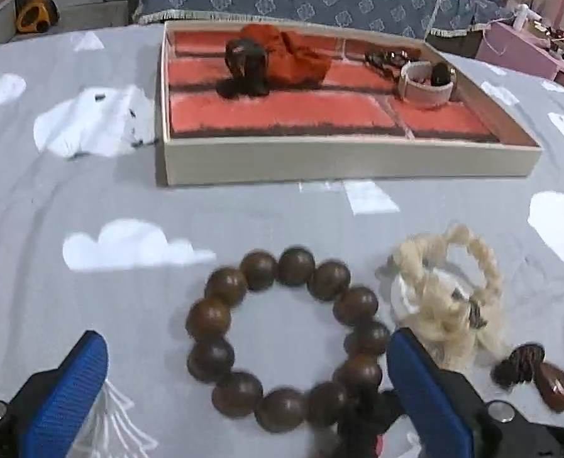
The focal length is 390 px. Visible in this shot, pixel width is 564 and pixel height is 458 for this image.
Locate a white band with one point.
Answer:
[427,84]

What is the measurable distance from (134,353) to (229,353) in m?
0.04

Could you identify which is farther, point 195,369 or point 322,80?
point 322,80

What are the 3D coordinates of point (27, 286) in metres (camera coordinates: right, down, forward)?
(-0.132, 0.031, 0.169)

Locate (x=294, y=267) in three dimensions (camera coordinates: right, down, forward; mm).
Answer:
(6, 20, 196)

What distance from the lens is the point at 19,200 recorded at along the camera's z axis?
20.6 cm

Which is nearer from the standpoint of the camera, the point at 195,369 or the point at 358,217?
the point at 195,369

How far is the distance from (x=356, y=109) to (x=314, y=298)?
21.0 cm

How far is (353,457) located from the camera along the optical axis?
13.2 centimetres

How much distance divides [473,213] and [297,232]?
0.14 metres

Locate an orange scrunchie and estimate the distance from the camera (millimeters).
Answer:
[293, 53], 337 millimeters

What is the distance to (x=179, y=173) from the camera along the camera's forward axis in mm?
229

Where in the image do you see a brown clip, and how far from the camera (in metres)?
(537, 374), 0.177 metres

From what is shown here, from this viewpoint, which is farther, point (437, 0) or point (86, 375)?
point (437, 0)

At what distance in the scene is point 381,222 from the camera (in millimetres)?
246

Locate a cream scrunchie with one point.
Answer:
[451,294]

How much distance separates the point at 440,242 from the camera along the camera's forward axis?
21.2 centimetres

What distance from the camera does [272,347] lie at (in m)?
0.18

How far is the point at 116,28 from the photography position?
16.28 inches

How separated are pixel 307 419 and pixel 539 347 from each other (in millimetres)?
134

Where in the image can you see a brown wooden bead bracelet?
[287,335]

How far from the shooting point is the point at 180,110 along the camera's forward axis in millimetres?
298
